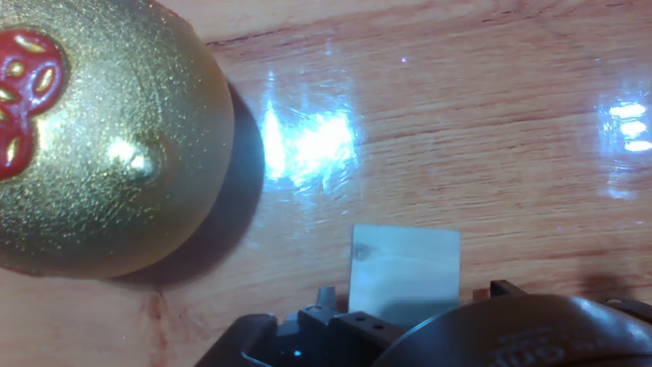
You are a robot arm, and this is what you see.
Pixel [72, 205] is 10.9 cm above the tabletop.
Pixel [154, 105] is 10.4 cm above the tabletop.
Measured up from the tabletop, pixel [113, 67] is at 11.1 cm.
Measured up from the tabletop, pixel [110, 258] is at 8.5 cm.
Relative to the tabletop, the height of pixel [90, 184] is 11.0 cm.
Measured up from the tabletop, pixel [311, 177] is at 0.0 cm.
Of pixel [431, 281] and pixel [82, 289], pixel [82, 289] is lower.
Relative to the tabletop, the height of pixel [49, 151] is 11.7 cm.
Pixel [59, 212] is 10.9 cm above the tabletop.
